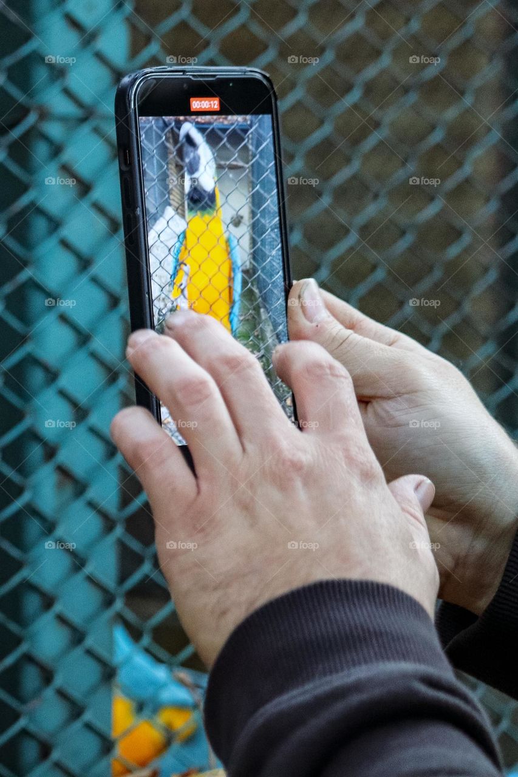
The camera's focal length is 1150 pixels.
| the smartphone real-world length | 14 centimeters |
| width of the smartphone in scene | 6 centimeters |
